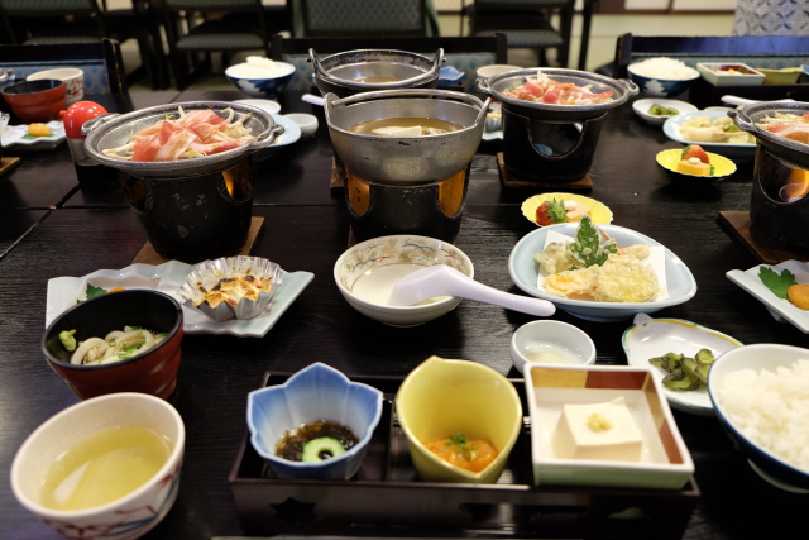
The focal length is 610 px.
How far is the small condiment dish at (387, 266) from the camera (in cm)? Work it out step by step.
Opposite edges: (333, 276), (474, 276)
Real size ~ 14.6 cm
Size in the image = 474 - 333 = 141 px
Distance = focal length * real size / size in the image = 610 * 14.6 / 141 = 63.2 cm
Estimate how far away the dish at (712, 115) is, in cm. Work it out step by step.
Opposite edges: (665, 121), (755, 152)
Real size ~ 15.2 cm
Size in the image = sqrt((755 - 665)**2 + (152 - 121)**2) = 95 px
Distance = focal length * real size / size in the image = 610 * 15.2 / 95 = 97.6 cm
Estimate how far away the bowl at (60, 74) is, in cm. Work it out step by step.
Opposite edges: (26, 80), (84, 78)
Real size ~ 11.7 cm
Size in the image = sqrt((84 - 26)**2 + (80 - 78)**2) = 58 px
Distance = focal length * real size / size in the image = 610 * 11.7 / 58 = 123.1 cm
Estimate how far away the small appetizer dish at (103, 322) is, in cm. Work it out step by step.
Opposite edges: (41, 343), (181, 343)
Real size ~ 12.2 cm
Size in the image = 181 - 41 = 140 px
Distance = focal length * real size / size in the image = 610 * 12.2 / 140 = 53.2 cm
